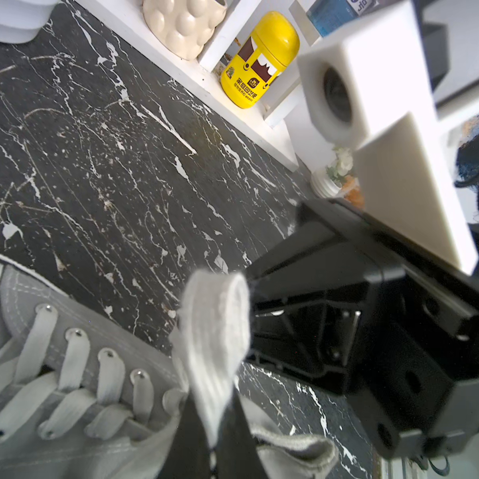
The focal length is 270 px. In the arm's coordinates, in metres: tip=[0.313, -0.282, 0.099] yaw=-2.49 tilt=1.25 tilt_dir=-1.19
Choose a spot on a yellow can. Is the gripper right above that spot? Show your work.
Yellow can: pixel (269, 48)
Going straight down, the gripper lands at: (136, 407)
Error right in the image ≈ 0.082 m
Error up in the image ≈ 0.409 m
Image right, in the arm's axes = (cos(yaw), sin(yaw)) = (cos(-2.49), sin(-2.49)) = (-0.795, -0.606)
Image up, in the arm's axes = (-sin(yaw), cos(yaw)) = (0.606, -0.795)
Move = error right × image right + error up × image up = 0.082 × (-0.795, -0.606) + 0.409 × (0.606, -0.795) = (0.183, -0.375) m
Goal = tip + move = (0.313, -0.282) + (0.183, -0.375) = (0.496, -0.657) m
Distance to move = √(0.183² + (-0.375)²) = 0.417 m
Lined up (within 0.02 m)? 0.417 ≥ 0.02, so no
